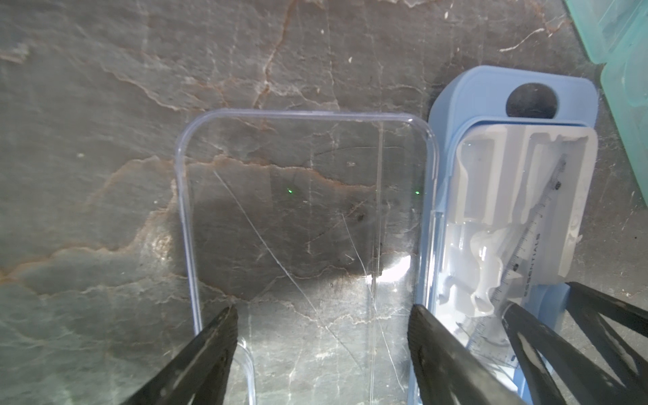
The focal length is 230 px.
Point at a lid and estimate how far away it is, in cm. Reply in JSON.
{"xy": [307, 190], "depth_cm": 9.9}
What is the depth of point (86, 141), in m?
0.074
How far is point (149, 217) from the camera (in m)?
0.083
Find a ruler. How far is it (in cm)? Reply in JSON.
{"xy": [489, 345], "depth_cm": 13.6}
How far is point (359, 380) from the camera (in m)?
0.127
